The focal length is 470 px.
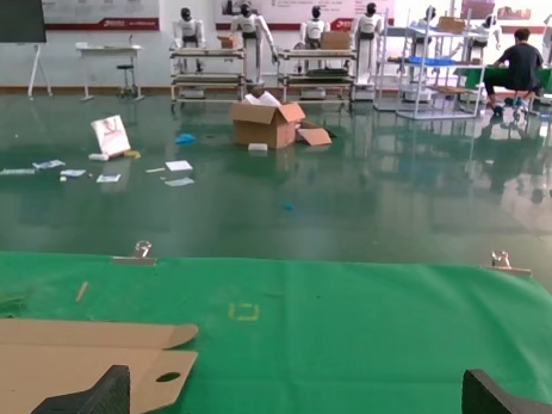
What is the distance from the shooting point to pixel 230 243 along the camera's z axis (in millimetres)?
2790

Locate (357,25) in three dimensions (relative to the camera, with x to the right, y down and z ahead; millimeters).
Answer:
(1247, -2790, 7050)

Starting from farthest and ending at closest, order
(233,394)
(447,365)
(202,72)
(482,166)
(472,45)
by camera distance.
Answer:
(202,72) > (472,45) > (482,166) > (447,365) > (233,394)

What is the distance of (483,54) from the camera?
659.7 centimetres

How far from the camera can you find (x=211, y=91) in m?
7.240

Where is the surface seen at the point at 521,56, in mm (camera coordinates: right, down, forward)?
(3017, -1846, 5647)

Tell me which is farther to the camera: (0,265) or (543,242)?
(543,242)

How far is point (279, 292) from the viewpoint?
68.5 cm

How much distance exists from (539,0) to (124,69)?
6.270 m

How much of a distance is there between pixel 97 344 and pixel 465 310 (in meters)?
0.479

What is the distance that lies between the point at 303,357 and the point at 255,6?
7.267 meters

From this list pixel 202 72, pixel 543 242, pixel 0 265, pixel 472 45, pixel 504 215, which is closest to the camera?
pixel 0 265

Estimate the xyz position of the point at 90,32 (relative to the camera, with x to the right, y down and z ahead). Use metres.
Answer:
(-2.882, -2.695, 7.012)

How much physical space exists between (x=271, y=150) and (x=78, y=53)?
14.282ft

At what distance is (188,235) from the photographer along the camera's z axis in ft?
9.427

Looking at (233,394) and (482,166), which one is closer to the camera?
(233,394)

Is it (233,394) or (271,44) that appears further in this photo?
(271,44)

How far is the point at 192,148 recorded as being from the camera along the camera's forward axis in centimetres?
476.9

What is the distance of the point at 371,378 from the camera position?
1.708ft

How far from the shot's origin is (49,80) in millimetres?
7231

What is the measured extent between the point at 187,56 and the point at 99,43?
1552mm

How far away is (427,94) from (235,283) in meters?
7.045

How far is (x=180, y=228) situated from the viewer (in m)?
2.965
